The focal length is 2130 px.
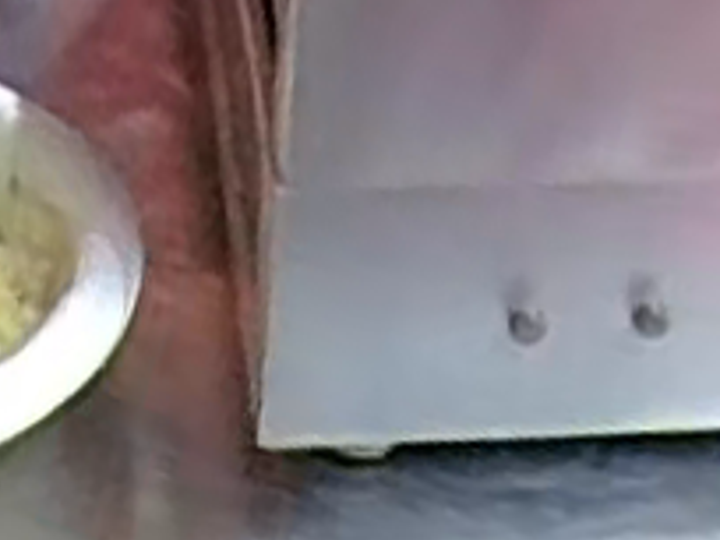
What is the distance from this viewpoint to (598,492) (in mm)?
711

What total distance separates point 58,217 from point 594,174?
0.20 m

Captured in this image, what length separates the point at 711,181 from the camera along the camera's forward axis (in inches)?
25.60

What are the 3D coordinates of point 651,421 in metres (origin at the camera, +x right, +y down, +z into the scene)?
(0.096, 0.050, 0.703)

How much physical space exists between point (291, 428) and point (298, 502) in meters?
0.03

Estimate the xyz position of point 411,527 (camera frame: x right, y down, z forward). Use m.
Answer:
(0.017, 0.085, 0.701)

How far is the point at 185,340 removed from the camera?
716 mm

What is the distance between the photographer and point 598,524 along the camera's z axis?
2.339ft

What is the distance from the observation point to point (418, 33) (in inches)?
24.54

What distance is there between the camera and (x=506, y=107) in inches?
24.89

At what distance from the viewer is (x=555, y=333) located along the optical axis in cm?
67.9

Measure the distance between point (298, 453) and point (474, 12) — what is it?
16.1 cm

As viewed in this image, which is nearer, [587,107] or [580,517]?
[587,107]

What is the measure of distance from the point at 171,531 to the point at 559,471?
0.13 metres

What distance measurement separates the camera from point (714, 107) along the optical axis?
62.9 cm

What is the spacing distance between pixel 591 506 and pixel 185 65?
0.889ft

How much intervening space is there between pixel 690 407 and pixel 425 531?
0.10 m

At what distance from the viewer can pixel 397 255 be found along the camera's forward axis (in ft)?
2.14

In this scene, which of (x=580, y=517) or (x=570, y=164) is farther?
(x=580, y=517)

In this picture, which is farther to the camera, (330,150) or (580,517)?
(580,517)

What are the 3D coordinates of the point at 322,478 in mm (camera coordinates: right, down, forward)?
(-12, 68, 697)
